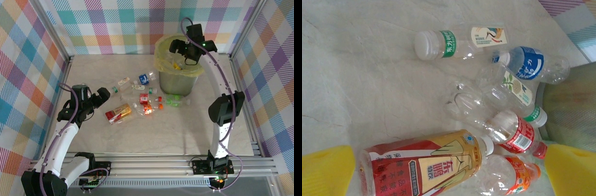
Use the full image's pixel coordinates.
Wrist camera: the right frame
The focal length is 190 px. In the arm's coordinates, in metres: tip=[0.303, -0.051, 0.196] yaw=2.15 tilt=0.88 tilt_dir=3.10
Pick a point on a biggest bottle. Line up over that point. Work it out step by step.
Biggest bottle: pixel (427, 165)
Going straight down, the gripper lands at: (365, 138)
Gap right in the image ~ 0.049 m
Gap up in the image ~ -0.025 m
Image right, in the arm's axes = (cos(yaw), sin(yaw)) = (cos(2.15), sin(2.15)) = (-0.547, 0.837)
Image up, in the arm's axes = (-sin(yaw), cos(yaw)) = (-0.837, -0.547)
Move = gap right * image right + gap up * image up = 0.049 * (-0.547, 0.837) + (-0.025) * (-0.837, -0.547) = (-0.006, 0.055) m
New position = tip + move = (0.303, -0.051) + (-0.006, 0.055) = (0.297, 0.004) m
Length of the move = sqrt((-0.006)**2 + 0.055**2) = 0.055 m
Lined up before moving (within 0.02 m)? 0.055 >= 0.02, so no
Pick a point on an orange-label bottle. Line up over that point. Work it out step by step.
Orange-label bottle: pixel (513, 175)
Going straight down, the gripper lands at: (365, 138)
Gap right in the image ~ 0.204 m
Gap up in the image ~ -0.059 m
Image right, in the arm's axes = (cos(yaw), sin(yaw)) = (cos(2.15), sin(2.15)) = (-0.547, 0.837)
Image up, in the arm's axes = (-sin(yaw), cos(yaw)) = (-0.837, -0.547)
Move = gap right * image right + gap up * image up = 0.204 * (-0.547, 0.837) + (-0.059) * (-0.837, -0.547) = (-0.062, 0.203) m
New position = tip + move = (0.303, -0.051) + (-0.062, 0.203) = (0.241, 0.152) m
Length of the move = sqrt((-0.062)**2 + 0.203**2) = 0.212 m
Lined up before moving (within 0.02 m)? 0.212 >= 0.02, so no
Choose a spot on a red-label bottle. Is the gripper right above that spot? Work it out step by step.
Red-label bottle: pixel (516, 133)
Going straight down, the gripper lands at: (365, 138)
Gap right in the image ~ 0.210 m
Gap up in the image ~ 0.003 m
Image right, in the arm's axes = (cos(yaw), sin(yaw)) = (cos(2.15), sin(2.15)) = (-0.547, 0.837)
Image up, in the arm's axes = (-sin(yaw), cos(yaw)) = (-0.837, -0.547)
Move = gap right * image right + gap up * image up = 0.210 * (-0.547, 0.837) + 0.003 * (-0.837, -0.547) = (-0.117, 0.174) m
New position = tip + move = (0.303, -0.051) + (-0.117, 0.174) = (0.186, 0.123) m
Length of the move = sqrt((-0.117)**2 + 0.174**2) = 0.210 m
Lined up (within 0.02 m)? 0.210 >= 0.02, so no
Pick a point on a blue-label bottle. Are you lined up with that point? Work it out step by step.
Blue-label bottle: pixel (528, 63)
Going straight down, the gripper lands at: (365, 138)
Gap right in the image ~ 0.261 m
Gap up in the image ~ 0.128 m
Image right, in the arm's axes = (cos(yaw), sin(yaw)) = (cos(2.15), sin(2.15)) = (-0.547, 0.837)
Image up, in the arm's axes = (-sin(yaw), cos(yaw)) = (-0.837, -0.547)
Move = gap right * image right + gap up * image up = 0.261 * (-0.547, 0.837) + 0.128 * (-0.837, -0.547) = (-0.250, 0.148) m
New position = tip + move = (0.303, -0.051) + (-0.250, 0.148) = (0.053, 0.097) m
Length of the move = sqrt((-0.250)**2 + 0.148**2) = 0.291 m
Lined up (within 0.02 m)? 0.291 >= 0.02, so no
